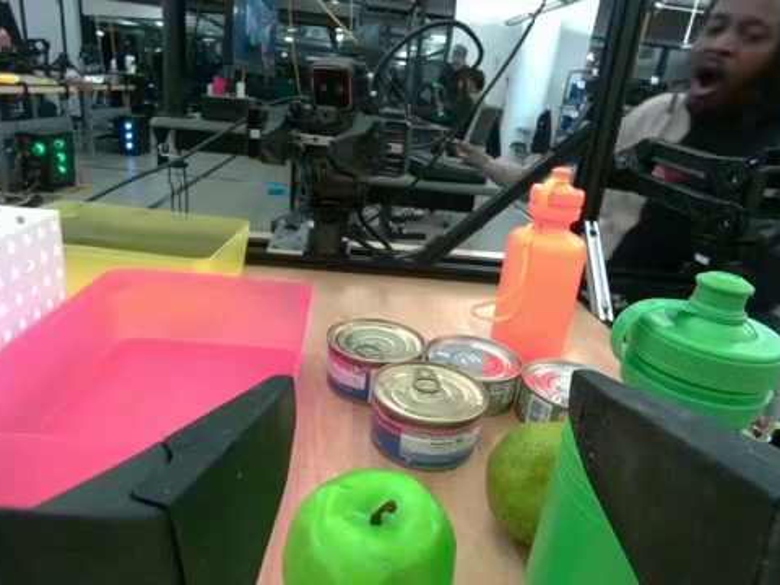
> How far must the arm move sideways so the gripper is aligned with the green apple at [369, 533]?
1.6cm to the left
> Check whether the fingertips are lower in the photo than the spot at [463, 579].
no
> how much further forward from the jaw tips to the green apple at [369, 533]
7.5cm
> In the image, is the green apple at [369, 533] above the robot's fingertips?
no
